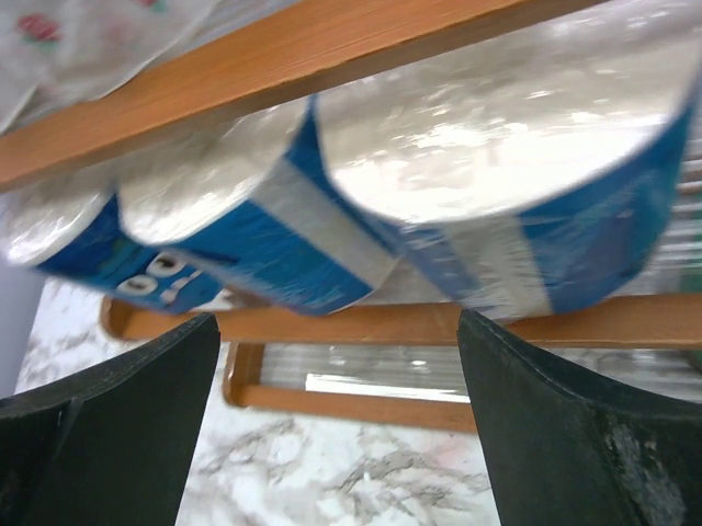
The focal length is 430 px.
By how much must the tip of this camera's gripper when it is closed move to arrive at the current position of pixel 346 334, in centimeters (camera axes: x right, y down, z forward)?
(0.2, 1.7, 7.7)

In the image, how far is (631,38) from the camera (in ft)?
0.318

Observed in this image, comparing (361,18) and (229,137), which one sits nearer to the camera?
(361,18)

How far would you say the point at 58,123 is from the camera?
15.3 cm

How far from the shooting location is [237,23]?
12.0cm

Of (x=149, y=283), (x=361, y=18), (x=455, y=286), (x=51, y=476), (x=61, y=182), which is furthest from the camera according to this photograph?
(x=149, y=283)

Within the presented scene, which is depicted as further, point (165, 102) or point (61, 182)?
point (61, 182)

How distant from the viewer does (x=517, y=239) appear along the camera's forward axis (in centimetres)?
11.2

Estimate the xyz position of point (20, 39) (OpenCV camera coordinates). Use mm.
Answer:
(-92, -62, 117)

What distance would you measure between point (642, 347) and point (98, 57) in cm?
21.5

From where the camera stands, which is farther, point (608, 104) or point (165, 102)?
point (165, 102)

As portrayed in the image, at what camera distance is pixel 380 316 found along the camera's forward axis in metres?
0.220

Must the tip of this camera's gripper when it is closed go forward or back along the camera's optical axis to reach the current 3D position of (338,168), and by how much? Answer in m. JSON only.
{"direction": "back", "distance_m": 0.020}

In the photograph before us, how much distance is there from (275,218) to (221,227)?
0.020 metres

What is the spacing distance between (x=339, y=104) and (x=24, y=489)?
12.2 centimetres

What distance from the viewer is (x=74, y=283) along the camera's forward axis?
0.782ft

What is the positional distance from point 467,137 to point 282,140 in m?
0.066

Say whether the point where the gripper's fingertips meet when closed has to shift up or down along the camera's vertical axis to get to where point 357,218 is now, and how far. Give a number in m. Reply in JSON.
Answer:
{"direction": "up", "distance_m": 0.040}

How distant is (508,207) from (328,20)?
6.0cm

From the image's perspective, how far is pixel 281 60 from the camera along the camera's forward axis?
105 mm

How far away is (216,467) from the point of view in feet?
1.419

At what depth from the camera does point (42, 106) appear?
0.177 m

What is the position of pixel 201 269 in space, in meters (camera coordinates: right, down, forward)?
(-0.065, 0.002, 0.184)

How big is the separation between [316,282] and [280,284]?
1.7 centimetres

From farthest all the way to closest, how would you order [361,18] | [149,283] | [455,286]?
[149,283] → [455,286] → [361,18]

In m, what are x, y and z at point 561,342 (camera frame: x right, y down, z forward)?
(0.086, 0.032, 0.177)

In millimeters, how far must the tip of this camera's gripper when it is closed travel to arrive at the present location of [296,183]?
51
